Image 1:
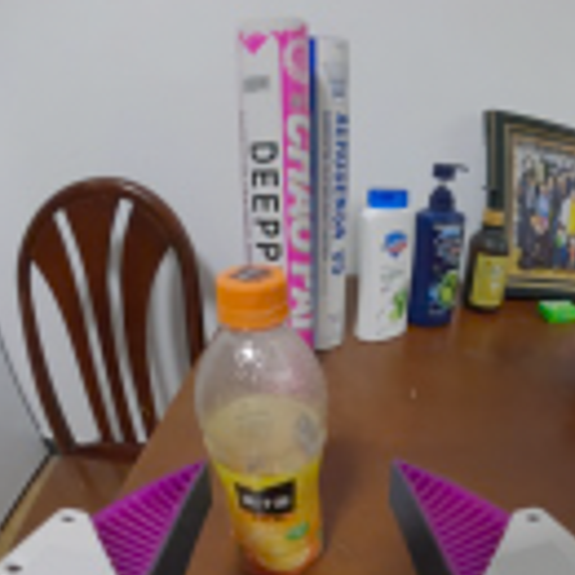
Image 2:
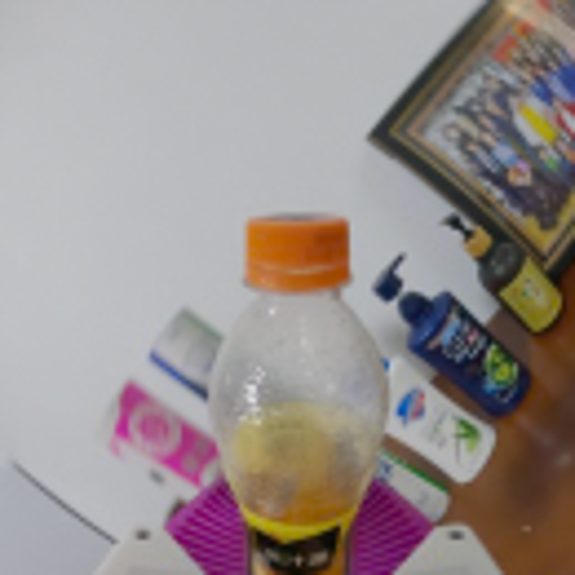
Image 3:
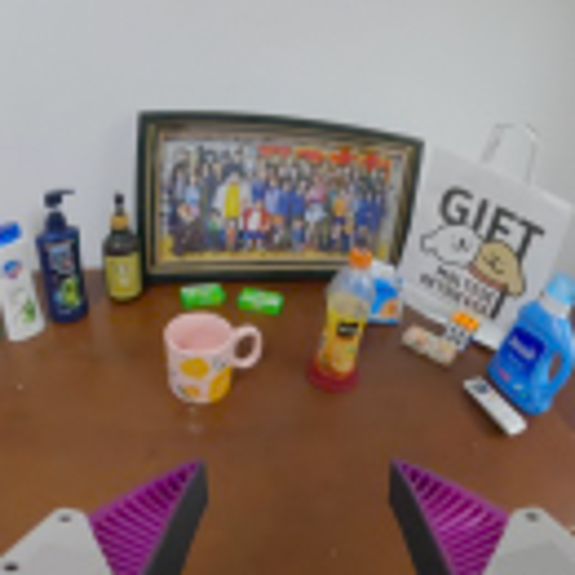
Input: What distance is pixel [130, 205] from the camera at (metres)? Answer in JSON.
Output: {"value_m": 0.776}
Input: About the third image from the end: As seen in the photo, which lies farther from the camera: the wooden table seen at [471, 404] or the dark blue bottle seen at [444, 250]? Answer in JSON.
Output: {"value": "dark blue bottle"}
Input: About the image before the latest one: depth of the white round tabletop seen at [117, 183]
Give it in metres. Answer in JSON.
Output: {"value_m": 0.636}
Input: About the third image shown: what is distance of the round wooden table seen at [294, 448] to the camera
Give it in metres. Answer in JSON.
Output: {"value_m": 0.479}
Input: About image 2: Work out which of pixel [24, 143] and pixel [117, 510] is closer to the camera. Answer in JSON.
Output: {"value": "pixel [24, 143]"}
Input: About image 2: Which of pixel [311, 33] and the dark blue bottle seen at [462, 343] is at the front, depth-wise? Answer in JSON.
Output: {"value": "dark blue bottle seen at [462, 343]"}
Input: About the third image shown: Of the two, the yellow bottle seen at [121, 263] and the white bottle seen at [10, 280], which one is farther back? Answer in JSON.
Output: {"value": "yellow bottle"}
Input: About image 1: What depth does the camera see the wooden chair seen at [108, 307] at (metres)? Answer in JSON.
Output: {"value_m": 0.691}
